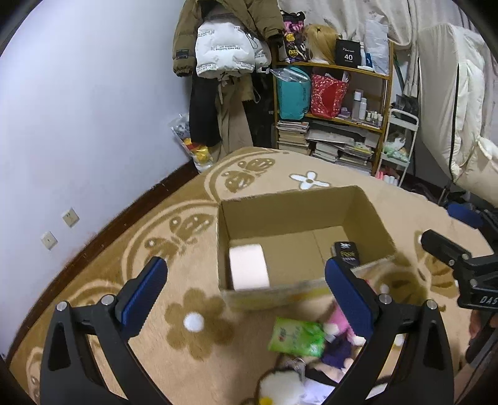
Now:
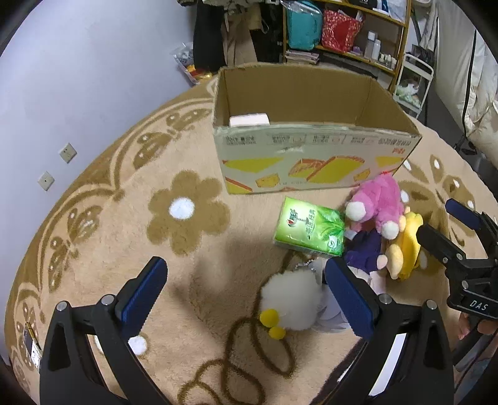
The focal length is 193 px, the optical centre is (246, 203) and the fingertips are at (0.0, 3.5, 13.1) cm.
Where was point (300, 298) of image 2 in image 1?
[286, 390]
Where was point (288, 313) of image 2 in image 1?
[279, 399]
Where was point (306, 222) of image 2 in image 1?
[293, 337]
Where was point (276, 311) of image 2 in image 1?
[271, 399]
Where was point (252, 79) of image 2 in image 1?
[248, 210]
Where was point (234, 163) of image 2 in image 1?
[235, 303]
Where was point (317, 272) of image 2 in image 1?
[300, 371]
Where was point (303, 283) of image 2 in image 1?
[290, 381]
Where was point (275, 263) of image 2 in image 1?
[271, 362]
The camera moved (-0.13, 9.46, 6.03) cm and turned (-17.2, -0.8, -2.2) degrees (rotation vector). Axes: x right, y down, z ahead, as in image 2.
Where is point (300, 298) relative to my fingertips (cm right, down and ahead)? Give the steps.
In image 1: (286, 390)
Lens distortion: too large to triangulate
Estimated depth ≈ 14.0 cm
Right of the camera ≈ 4.4 cm
Down from the camera ≈ 7.8 cm
Offset = (right, down, depth) - fingertips = (4.4, 7.8, 14.0) - (0.0, 3.5, 13.1) = (4.4, 4.3, 0.9) cm
Is that point where the fingertips would close? no
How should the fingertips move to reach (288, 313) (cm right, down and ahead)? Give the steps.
In image 1: (279, 399)
Lens distortion: too large to triangulate
Estimated depth ≈ 13.6 cm
Right of the camera ≈ 3.4 cm
Down from the camera ≈ 9.0 cm
Offset = (right, down, depth) - fingertips = (3.4, 9.0, 13.6) - (0.0, 3.5, 13.1) = (3.4, 5.5, 0.5) cm
Is that point where the fingertips would close? no
